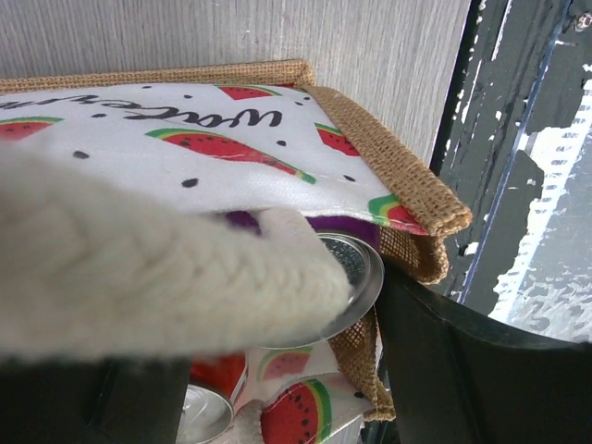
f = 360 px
Input: Point (573, 312): more than 70 cm from the lens or not?
A) No
B) Yes
Output: A
Input: Checking: how far is point (414, 265) from my camera right now?
A) 24 cm
B) 12 cm
Output: B
Input: Find the distance between point (476, 350) and the camera.
A) 14 cm
B) 10 cm
C) 7 cm
D) 5 cm
Output: C
Input: Is the gap between the camera and point (334, 165) smaller than 16 cm?
A) No
B) Yes
Output: B
Input: If I'm looking through this camera, how far away is point (313, 214)?
A) 4 cm
B) 19 cm
C) 9 cm
Output: C
Input: How far into the scene is point (521, 216), counting from the camera?
A) 12 cm
B) 31 cm
C) 19 cm
Output: B
